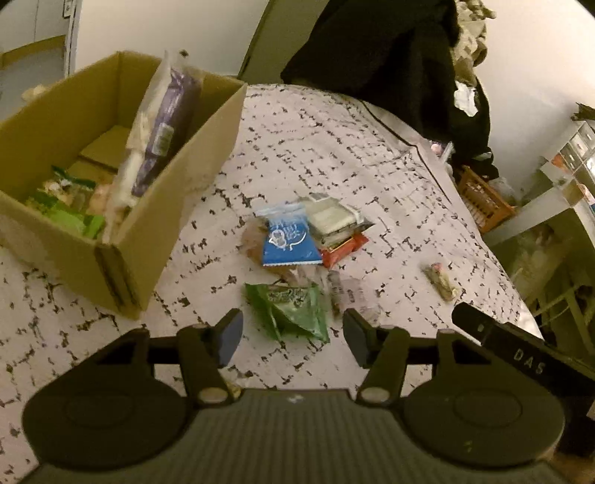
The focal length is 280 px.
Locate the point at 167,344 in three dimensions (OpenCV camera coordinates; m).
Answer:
(-0.043, 0.033, 0.083)

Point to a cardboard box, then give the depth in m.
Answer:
(208, 123), 0.160 m

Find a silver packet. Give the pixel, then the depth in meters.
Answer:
(331, 217), 0.255 meters

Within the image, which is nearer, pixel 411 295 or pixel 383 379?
pixel 383 379

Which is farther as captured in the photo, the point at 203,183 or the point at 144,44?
the point at 144,44

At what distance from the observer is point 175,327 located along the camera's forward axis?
0.175m

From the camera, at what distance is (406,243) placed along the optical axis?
0.326m

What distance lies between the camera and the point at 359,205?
332 mm

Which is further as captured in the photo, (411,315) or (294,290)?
(411,315)

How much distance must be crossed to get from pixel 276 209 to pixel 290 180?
0.270ft

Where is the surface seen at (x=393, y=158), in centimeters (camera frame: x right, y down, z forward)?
(17.3, -15.7, 44.4)

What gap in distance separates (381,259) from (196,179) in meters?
0.205

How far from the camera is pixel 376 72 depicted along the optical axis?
0.426 meters

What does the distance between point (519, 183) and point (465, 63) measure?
0.462 meters

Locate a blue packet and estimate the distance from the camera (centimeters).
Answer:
(288, 240), 21.7 centimeters

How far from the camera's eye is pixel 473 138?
53.5cm

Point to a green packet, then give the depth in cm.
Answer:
[294, 307], 19.4 cm

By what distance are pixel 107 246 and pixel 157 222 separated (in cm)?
4.5

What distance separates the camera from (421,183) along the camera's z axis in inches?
16.63

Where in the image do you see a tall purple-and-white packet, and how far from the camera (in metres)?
[164, 123], 0.167 metres

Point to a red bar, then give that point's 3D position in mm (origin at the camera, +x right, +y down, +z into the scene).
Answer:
[344,247], at (48, -1, 263)

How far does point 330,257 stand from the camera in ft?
0.826

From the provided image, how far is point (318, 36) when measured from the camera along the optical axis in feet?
1.504
